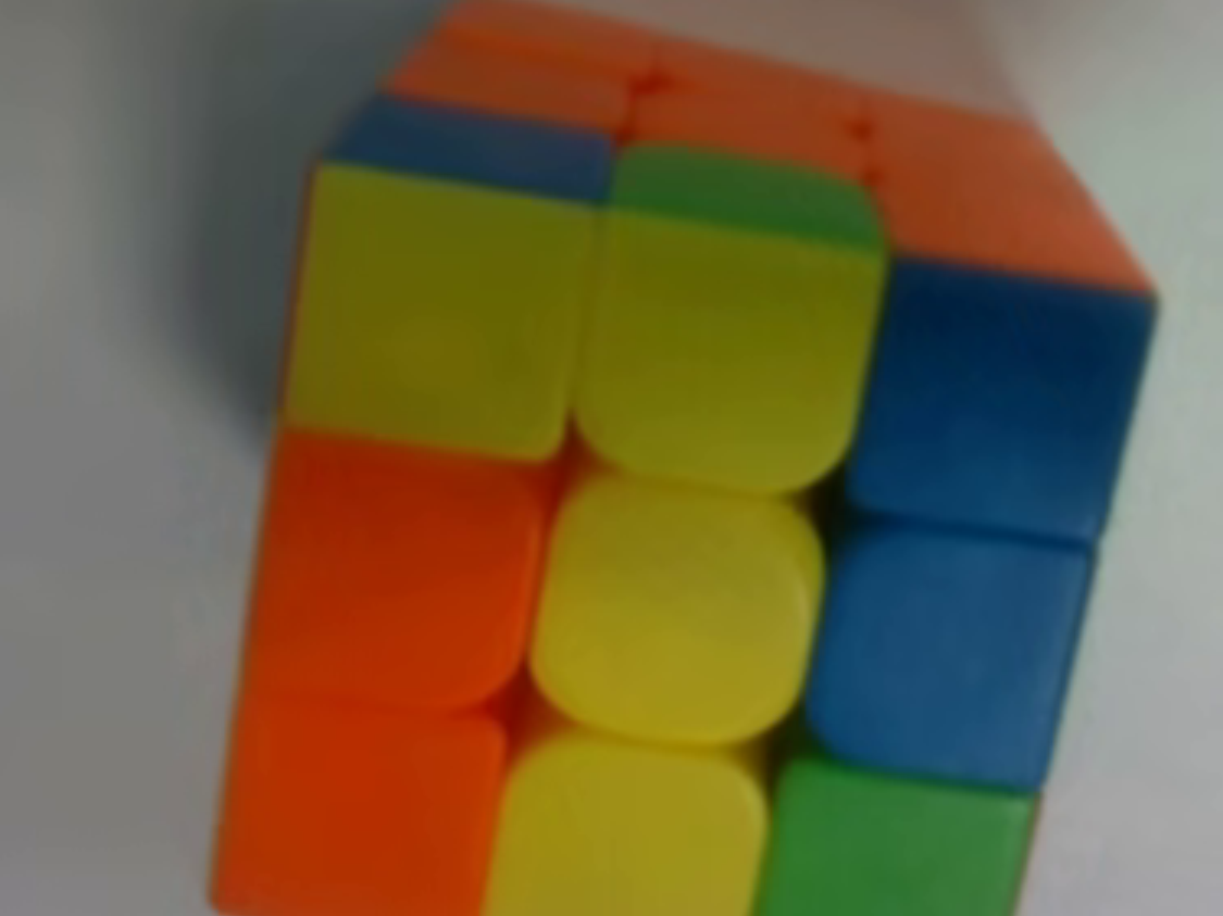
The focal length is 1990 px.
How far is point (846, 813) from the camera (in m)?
0.141
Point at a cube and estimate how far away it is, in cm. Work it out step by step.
Position in the image: (947, 627)
Endpoints: (822, 627), (1069, 676)
Size in pixels = sqrt((1069 - 822)**2 + (676 - 627)**2) = 252 px
Real size ~ 1.8 cm
Distance from the camera = focal length * real size / size in pixels = 1990 * 1.8 / 252 = 14.2 cm
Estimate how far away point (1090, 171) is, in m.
0.197
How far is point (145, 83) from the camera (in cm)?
19.1
